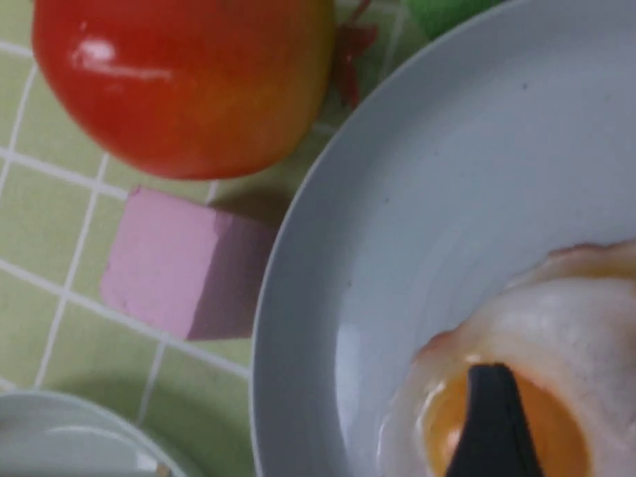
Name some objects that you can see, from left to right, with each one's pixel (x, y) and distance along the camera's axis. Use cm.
- pink cube: [185, 269]; 17.4 cm
- red apple: [191, 89]; 14.6 cm

